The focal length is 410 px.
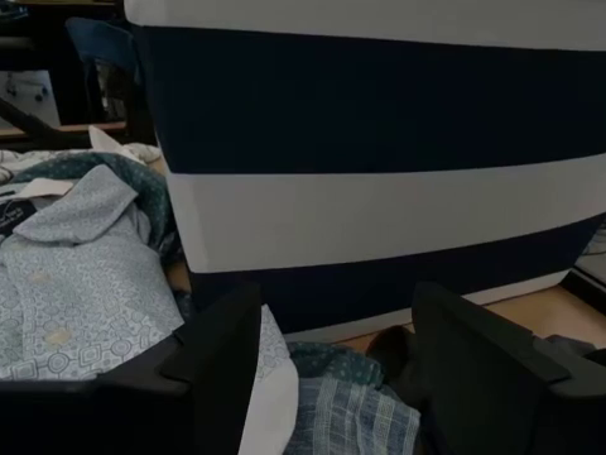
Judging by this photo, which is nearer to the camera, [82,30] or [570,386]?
[570,386]

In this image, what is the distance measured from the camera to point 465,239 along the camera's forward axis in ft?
0.923

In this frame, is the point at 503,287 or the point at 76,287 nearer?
the point at 76,287

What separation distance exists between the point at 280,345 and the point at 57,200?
27.1 centimetres

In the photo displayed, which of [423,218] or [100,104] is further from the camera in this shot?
[100,104]

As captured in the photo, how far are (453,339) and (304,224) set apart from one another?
0.147 metres

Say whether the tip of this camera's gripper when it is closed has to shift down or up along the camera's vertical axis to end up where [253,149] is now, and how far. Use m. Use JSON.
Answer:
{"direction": "up", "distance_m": 0.055}

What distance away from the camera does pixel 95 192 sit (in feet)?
1.253

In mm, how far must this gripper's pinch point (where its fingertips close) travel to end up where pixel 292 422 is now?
100

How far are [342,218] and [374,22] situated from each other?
0.101 m

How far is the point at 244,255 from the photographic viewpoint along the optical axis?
0.734 ft

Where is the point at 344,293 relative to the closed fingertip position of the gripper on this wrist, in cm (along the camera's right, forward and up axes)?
(1.8, 16.5, -2.5)

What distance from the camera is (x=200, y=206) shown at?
0.196 metres

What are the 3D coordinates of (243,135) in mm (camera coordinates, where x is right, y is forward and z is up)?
(-27, 181, 40)

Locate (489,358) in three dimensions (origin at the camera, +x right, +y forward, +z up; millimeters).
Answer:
(33, 71, -23)

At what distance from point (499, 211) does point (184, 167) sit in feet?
0.678

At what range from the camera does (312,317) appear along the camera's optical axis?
10.98 inches

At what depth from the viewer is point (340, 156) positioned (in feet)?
0.672

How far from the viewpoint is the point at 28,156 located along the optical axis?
1.459 feet

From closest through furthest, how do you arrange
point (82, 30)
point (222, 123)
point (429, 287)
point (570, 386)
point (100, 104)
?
point (570, 386) < point (429, 287) < point (222, 123) < point (82, 30) < point (100, 104)

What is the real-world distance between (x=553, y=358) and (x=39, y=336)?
0.233 meters

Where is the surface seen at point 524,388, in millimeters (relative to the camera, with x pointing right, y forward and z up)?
(34, 62, -25)

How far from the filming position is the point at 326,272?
256mm

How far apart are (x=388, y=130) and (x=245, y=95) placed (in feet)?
0.247

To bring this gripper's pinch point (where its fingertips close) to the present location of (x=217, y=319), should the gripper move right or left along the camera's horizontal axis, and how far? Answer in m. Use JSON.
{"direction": "left", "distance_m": 0.026}

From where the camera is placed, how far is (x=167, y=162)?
0.179m

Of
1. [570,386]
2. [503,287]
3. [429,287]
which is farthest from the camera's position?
[503,287]
